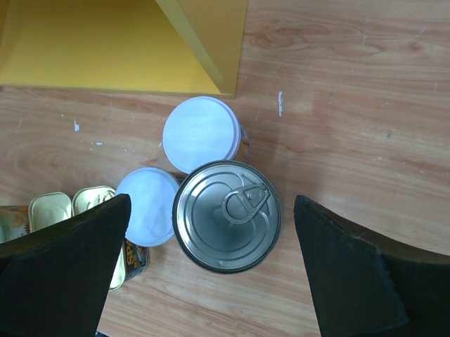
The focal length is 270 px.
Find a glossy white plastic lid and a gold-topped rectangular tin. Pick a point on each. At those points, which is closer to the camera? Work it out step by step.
Glossy white plastic lid: pixel (202, 128), depth ≈ 22.3 cm
Gold-topped rectangular tin: pixel (50, 208), depth ≈ 28.3 cm
Depths: 22.3 < 28.3
Closer to the camera: glossy white plastic lid
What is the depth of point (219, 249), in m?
0.178
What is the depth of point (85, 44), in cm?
33.9
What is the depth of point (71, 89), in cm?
34.8
